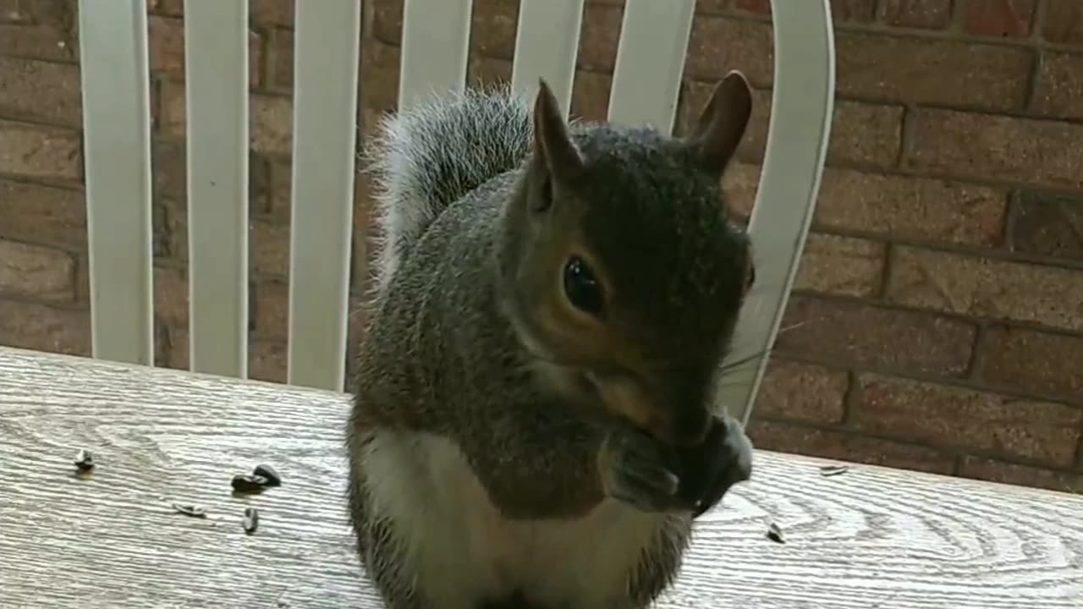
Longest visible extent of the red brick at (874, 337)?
0.19 m
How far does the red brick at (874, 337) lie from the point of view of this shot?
2.11 m
